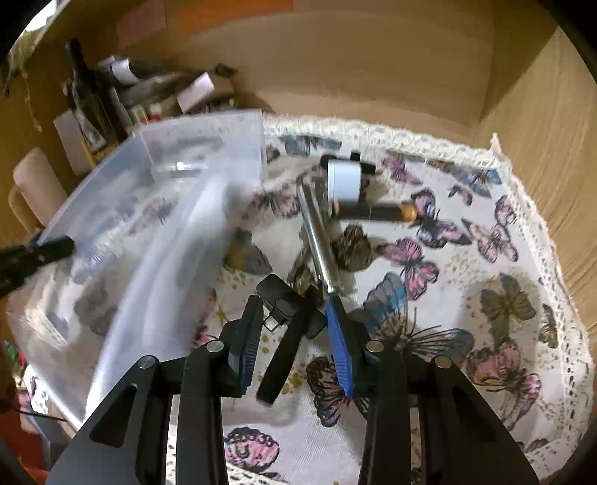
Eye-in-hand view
Relative to the camera, pixel (334, 134) sits at a depth of 0.282 metres.
In camera coordinates, pixel (417, 320) has a depth of 0.132 metres.
Along the camera's viewing axis, pixel (185, 90) is 0.273 metres out.
The picture puts pixel (281, 188) at a depth of 0.225 metres.
